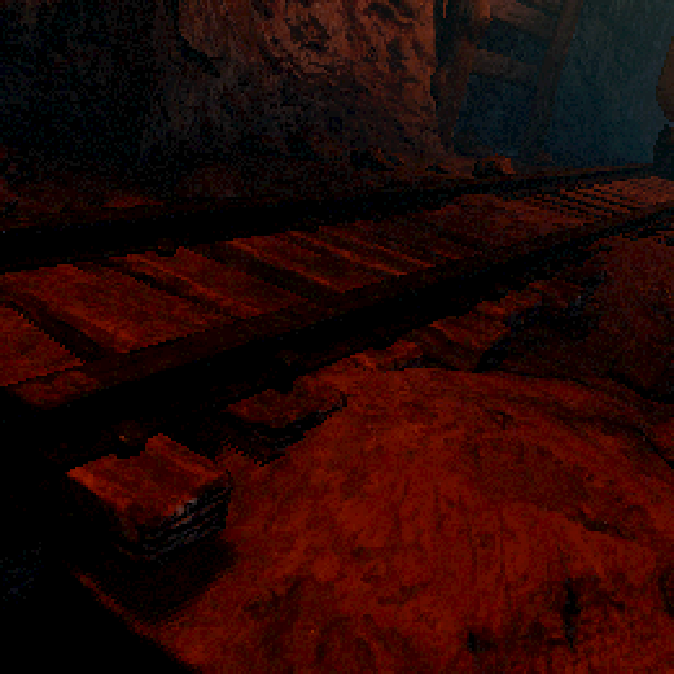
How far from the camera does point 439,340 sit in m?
2.23

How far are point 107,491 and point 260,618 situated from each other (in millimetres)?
293

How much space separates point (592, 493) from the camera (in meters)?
1.56

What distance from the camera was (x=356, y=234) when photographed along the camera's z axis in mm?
2972

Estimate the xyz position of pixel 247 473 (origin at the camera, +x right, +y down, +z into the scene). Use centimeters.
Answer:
(-16, 25, 152)

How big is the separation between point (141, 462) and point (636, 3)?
12783 millimetres

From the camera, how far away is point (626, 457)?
5.71 feet

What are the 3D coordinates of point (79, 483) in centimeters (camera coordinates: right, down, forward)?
(-37, 21, 121)

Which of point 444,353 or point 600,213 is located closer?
point 444,353

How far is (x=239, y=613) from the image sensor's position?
1261mm

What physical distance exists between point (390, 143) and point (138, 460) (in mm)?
6067

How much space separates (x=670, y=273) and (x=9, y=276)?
272cm

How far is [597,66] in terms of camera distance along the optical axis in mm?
11838

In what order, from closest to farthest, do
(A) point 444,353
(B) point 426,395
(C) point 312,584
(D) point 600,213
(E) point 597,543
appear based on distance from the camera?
1. (C) point 312,584
2. (E) point 597,543
3. (B) point 426,395
4. (A) point 444,353
5. (D) point 600,213

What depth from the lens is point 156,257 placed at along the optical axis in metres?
2.22

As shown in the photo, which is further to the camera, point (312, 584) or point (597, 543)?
point (597, 543)

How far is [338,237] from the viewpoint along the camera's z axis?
2.88m

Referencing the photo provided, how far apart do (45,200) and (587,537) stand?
2.58 m

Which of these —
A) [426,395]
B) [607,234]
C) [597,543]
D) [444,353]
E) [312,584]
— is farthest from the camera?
[607,234]

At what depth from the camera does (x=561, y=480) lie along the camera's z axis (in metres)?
1.56

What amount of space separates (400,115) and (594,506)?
5886 mm

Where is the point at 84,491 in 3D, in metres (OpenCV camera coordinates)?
(-0.37, 0.22, 1.21)
